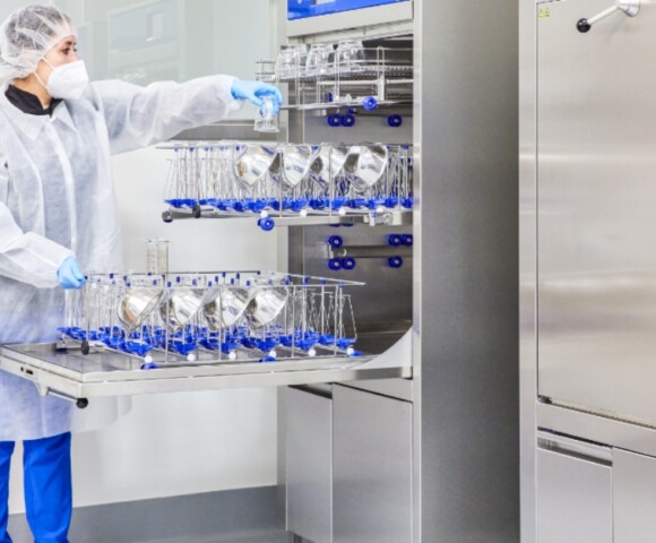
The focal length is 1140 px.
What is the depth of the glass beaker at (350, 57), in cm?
329.5
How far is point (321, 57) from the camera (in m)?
3.33
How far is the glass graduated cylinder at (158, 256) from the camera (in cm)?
378.5
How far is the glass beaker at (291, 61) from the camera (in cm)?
339.1
